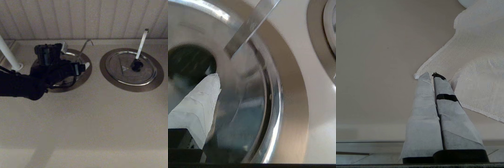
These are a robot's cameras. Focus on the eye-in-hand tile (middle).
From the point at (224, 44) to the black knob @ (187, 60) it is 55 mm.
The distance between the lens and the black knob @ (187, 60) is 159 mm.
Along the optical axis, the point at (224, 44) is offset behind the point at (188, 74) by 41 mm.
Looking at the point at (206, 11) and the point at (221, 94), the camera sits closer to the point at (221, 94).
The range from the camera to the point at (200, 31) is 197 mm.
